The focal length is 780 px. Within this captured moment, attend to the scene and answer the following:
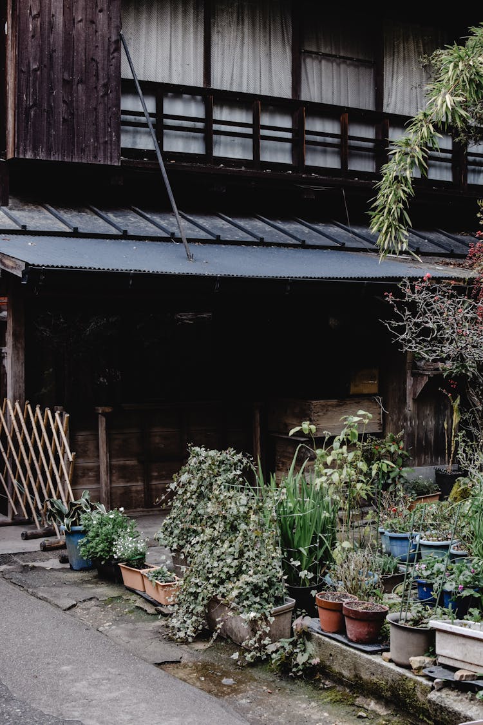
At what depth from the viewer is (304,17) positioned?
41.8 ft

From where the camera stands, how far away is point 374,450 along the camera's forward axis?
795 cm

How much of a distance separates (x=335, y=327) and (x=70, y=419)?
3561mm

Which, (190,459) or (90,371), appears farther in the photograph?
(90,371)

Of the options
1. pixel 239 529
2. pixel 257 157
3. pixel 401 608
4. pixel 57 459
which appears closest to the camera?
pixel 401 608

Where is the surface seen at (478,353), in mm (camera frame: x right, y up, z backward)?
(2248, 85, -7379)

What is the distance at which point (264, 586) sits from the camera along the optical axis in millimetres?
5293

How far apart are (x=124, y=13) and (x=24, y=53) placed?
81.2 inches

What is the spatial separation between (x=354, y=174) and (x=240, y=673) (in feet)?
30.5

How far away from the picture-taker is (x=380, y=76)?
13.3 m

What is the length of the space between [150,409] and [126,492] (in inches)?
42.9

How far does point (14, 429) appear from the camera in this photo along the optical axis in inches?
360

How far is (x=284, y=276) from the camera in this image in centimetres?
891

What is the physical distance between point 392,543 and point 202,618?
65.7 inches

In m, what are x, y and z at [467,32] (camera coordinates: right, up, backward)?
(4.02, 5.86, -13.84)

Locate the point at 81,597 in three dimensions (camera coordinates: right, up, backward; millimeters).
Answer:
(-1373, -2011, -6684)

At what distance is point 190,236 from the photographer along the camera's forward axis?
34.0 feet

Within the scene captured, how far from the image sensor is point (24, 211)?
10055mm

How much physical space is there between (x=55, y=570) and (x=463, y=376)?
581 centimetres

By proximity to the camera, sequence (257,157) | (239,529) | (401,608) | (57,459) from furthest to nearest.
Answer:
(257,157) > (57,459) > (239,529) > (401,608)

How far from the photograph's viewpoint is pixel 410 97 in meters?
13.6

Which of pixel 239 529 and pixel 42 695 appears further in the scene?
pixel 239 529
